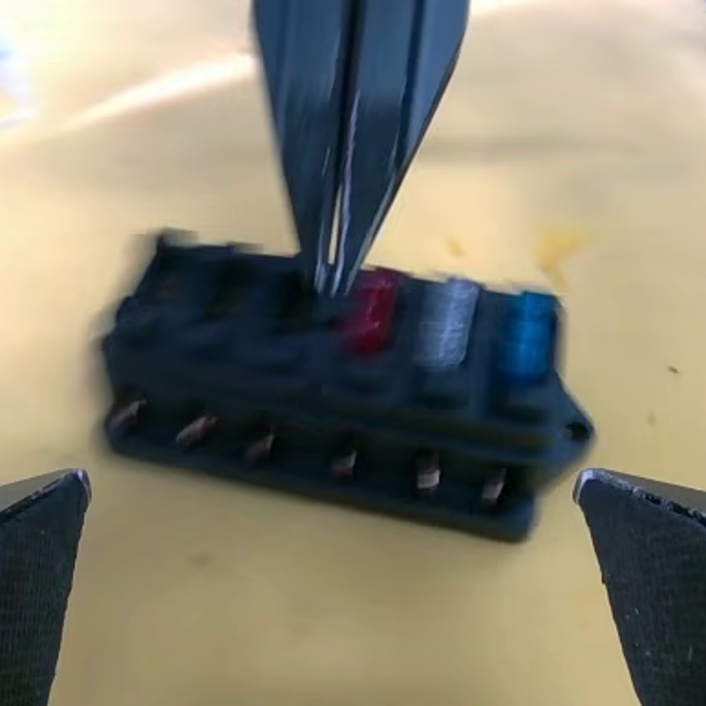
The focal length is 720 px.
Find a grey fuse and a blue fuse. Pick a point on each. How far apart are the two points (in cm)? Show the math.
Grey fuse: at (452, 326), depth: about 14.7 cm
Blue fuse: at (524, 335), depth: about 14.3 cm
Offset in the image plane: about 1.3 cm
Depth offset = 14.7 - 14.3 = 0.4 cm
Total distance = sqrt(offset in the image plane^2 + depth offset^2) = sqrt(1.3^2 + 0.4^2) = 1.4 cm
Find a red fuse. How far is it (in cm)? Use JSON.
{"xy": [374, 311], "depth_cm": 14.9}
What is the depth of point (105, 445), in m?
0.170
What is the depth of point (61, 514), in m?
0.093
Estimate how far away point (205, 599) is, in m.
0.145
